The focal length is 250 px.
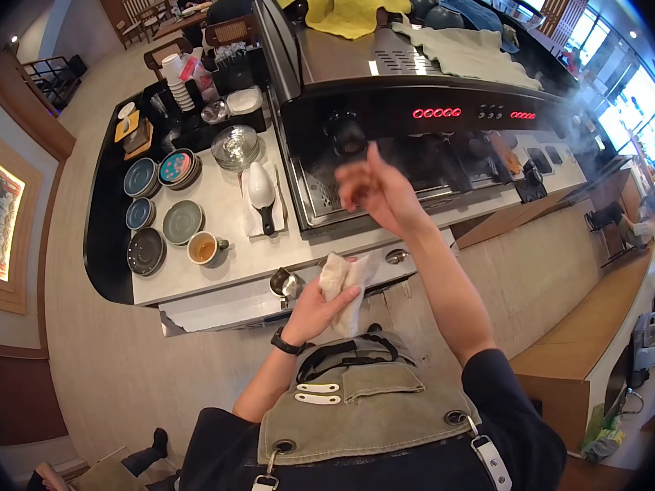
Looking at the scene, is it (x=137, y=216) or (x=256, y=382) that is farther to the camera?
(x=137, y=216)

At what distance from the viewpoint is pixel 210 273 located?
24.82 inches

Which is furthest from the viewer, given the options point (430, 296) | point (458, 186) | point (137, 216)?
point (137, 216)

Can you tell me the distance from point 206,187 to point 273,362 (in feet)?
1.906

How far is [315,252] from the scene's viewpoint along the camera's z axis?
65.6 centimetres

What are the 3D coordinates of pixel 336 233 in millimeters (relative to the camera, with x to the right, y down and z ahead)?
(24, -32, 685)

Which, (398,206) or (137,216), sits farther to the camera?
(137,216)

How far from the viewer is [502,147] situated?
58.7 centimetres

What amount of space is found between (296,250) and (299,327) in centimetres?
30.1

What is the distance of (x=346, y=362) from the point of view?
18.26 inches

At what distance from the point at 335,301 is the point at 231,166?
22.43 inches

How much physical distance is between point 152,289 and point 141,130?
1.819ft

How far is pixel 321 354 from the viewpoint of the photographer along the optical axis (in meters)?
0.509

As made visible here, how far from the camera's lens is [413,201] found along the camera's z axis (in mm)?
328

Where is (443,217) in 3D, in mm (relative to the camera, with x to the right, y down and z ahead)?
(345, -83, 694)

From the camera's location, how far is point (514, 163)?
0.587 m

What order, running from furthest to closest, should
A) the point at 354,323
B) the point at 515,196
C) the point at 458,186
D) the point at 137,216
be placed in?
1. the point at 515,196
2. the point at 137,216
3. the point at 458,186
4. the point at 354,323

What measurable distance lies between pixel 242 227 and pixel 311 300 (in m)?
0.387

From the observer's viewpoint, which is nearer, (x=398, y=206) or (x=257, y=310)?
(x=398, y=206)

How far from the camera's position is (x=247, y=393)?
372mm

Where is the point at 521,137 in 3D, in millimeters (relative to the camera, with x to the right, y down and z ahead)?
(890, -492, 815)

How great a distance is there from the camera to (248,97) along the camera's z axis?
0.654 meters

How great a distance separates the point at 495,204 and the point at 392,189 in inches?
26.24
